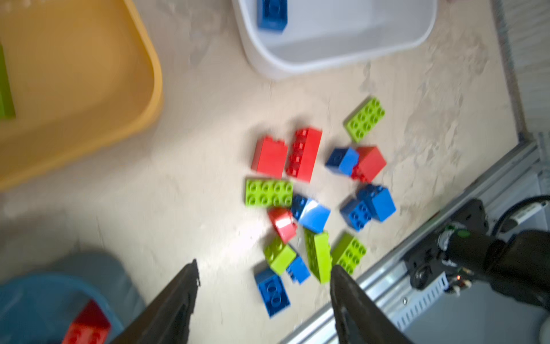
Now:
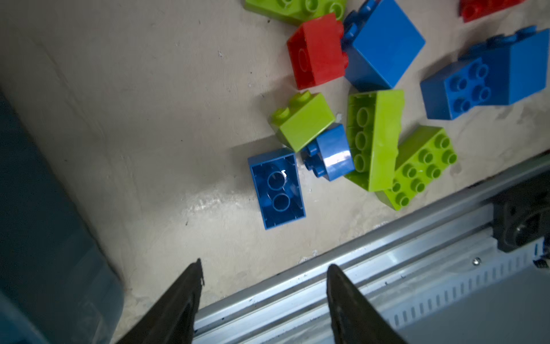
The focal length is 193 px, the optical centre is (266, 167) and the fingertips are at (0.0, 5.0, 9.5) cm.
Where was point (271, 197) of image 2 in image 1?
[270, 299]
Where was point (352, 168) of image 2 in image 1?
[310, 274]
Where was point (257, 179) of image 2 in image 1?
[261, 291]
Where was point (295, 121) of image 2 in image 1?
[277, 262]
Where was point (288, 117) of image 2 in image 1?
[273, 260]
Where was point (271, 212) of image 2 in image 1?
[271, 307]
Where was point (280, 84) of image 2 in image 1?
[268, 232]
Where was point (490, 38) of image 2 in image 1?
[366, 188]
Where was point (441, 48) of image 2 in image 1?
[346, 192]
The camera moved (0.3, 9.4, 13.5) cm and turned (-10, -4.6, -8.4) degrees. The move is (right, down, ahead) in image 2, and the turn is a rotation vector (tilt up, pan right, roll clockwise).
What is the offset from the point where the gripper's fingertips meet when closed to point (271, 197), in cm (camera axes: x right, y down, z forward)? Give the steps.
In image 1: (270, 299)
Lens distortion: small, but non-square pixels can throw off triangulation
Depth ≈ 13.9 cm
Right of the camera = (x - centre x) × depth / focal length = (271 - 266) × 13.9 / 193 = 0.4 cm
Down from the camera = (y - centre y) × depth / focal length = (197 - 167) × 13.9 / 193 = 2.2 cm
Offset = (right, down, depth) - fingertips = (0.4, 2.2, 13.9) - (0.0, 5.0, 9.5) = (0.4, -2.8, 4.4) cm
If I closed now, would that point be between the fingertips? no
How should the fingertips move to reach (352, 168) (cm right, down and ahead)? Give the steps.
In image 1: (310, 274)
Lens distortion: small, but non-square pixels can throw off triangulation
Depth ≈ 13.4 cm
Right of the camera = (x - centre x) × depth / focal length = (352 - 266) × 13.4 / 193 = 6.0 cm
Down from the camera = (y - centre y) × depth / focal length = (168 - 167) × 13.4 / 193 = 0.1 cm
Offset = (right, down, depth) - fingertips = (6.0, 0.1, 13.4) - (0.0, 5.0, 9.5) = (6.0, -4.9, 3.9) cm
If I closed now, would that point be between the fingertips? no
